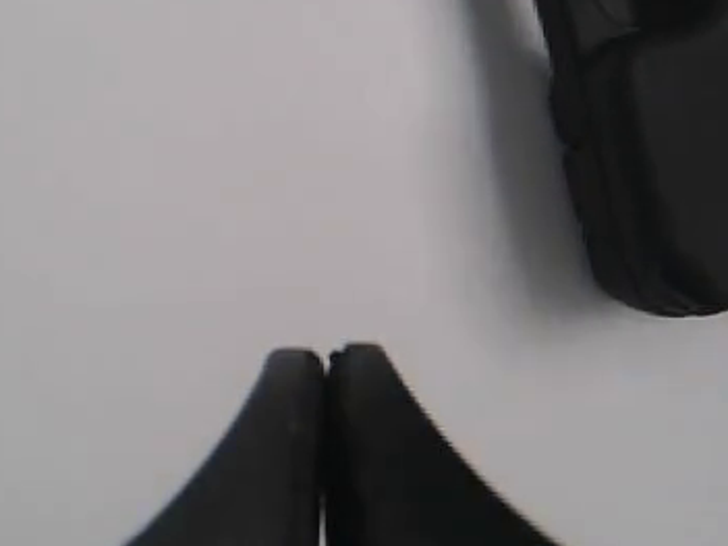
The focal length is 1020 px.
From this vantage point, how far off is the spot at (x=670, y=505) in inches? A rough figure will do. roughly 14 inches
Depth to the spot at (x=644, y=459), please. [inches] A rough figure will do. roughly 14 inches
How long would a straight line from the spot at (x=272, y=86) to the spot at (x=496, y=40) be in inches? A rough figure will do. roughly 3 inches
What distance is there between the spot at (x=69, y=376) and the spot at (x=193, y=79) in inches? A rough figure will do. roughly 4 inches
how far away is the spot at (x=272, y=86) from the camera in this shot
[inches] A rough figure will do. roughly 13 inches
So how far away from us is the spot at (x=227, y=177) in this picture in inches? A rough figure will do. roughly 13 inches
